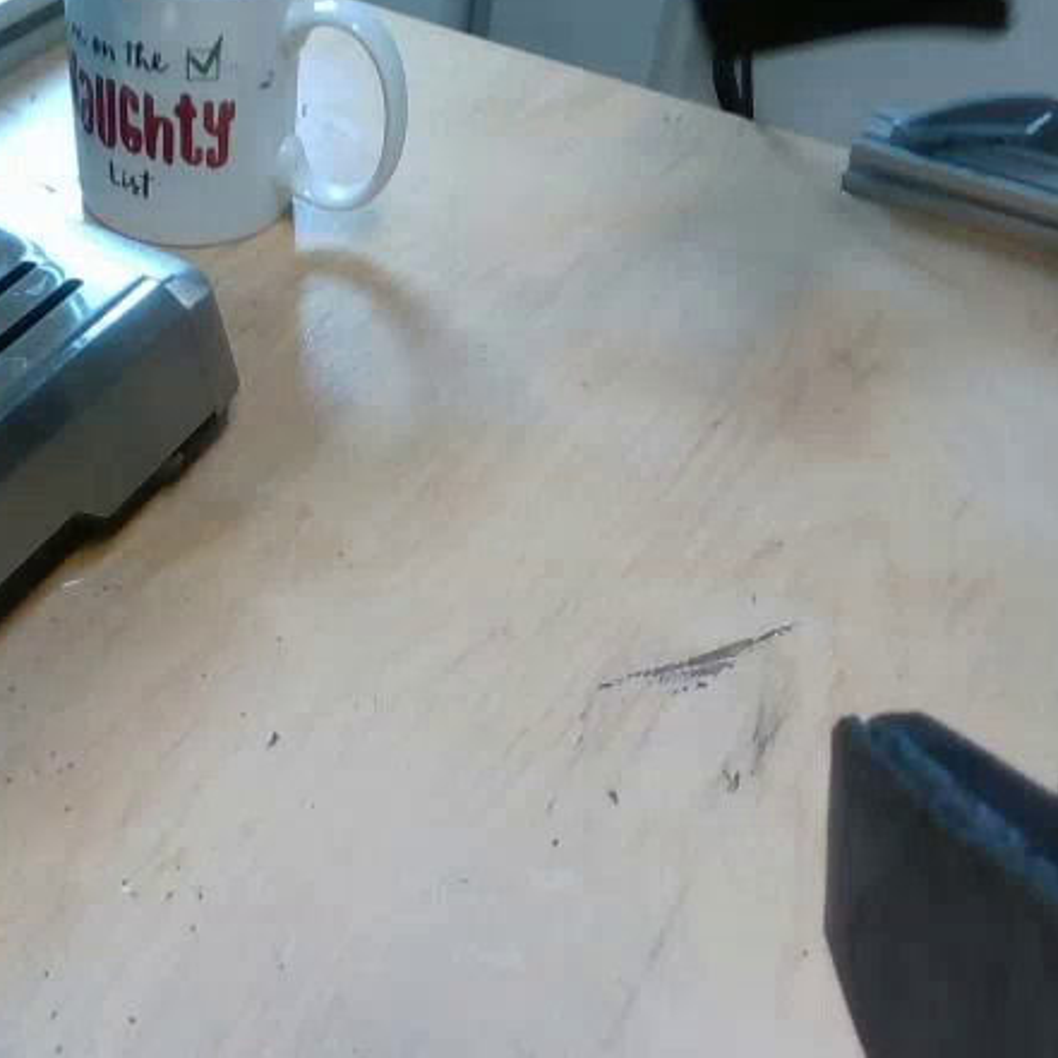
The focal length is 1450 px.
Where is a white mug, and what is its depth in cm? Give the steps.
Location: (188, 8)
Opposite edges: (73, 80), (398, 59)
Size in pixels = √((398 - 73)² + (80 - 59)²) = 326 px
Physical size ≈ 11.3 cm
Depth = focal length × physical size / size in pixels = 1450 × 11.3 / 326 = 50.3 cm
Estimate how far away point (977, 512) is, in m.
0.451
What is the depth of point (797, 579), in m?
0.424
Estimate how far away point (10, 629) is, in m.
0.391
